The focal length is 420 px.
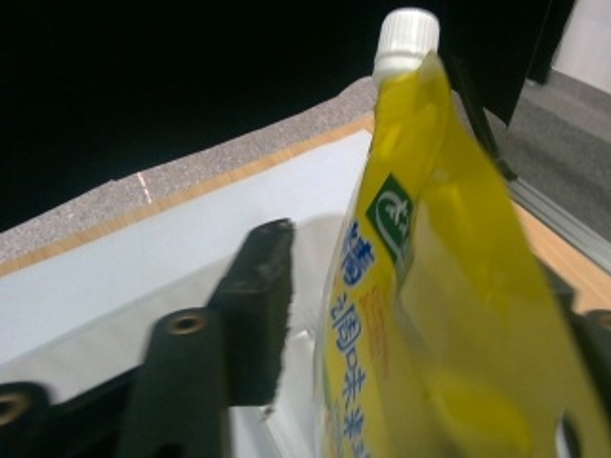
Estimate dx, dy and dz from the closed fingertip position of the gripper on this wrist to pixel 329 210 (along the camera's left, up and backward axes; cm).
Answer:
(-0.4, 2.5, -25.7)

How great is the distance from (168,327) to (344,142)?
0.38m

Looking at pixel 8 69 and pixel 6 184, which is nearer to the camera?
pixel 8 69

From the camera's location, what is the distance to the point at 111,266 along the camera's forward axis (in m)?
0.35

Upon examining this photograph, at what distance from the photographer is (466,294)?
0.06 m

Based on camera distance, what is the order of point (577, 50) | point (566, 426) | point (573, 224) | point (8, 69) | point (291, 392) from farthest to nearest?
point (577, 50)
point (573, 224)
point (8, 69)
point (291, 392)
point (566, 426)

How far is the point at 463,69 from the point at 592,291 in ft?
3.66

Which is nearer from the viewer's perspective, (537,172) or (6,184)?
(6,184)

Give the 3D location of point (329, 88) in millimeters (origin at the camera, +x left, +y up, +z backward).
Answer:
(-83, 471, -1391)

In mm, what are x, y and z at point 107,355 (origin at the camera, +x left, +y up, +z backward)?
(100, -65, -218)

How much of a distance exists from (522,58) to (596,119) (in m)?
0.58

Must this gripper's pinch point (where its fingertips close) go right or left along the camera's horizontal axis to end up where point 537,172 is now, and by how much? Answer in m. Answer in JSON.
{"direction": "right", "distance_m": 0.720}

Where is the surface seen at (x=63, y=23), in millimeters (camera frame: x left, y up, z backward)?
(518, 443, -932)

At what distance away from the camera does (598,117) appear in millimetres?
1394

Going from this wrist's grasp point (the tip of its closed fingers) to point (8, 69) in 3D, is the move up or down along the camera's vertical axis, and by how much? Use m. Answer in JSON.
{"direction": "up", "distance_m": 0.351}

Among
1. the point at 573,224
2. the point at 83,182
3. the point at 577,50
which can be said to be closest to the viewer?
the point at 573,224

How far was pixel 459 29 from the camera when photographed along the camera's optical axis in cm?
118.0

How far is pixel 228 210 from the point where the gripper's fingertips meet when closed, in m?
0.29

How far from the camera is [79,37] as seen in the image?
0.96m

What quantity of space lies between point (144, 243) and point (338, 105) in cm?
128.3

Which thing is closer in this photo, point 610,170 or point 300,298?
point 300,298

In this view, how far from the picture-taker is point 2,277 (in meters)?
0.36

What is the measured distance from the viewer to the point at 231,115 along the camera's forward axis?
128.1 centimetres

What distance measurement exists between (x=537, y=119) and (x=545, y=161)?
0.24 meters

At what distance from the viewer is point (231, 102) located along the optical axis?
1.25 metres

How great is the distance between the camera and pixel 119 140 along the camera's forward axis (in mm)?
1166
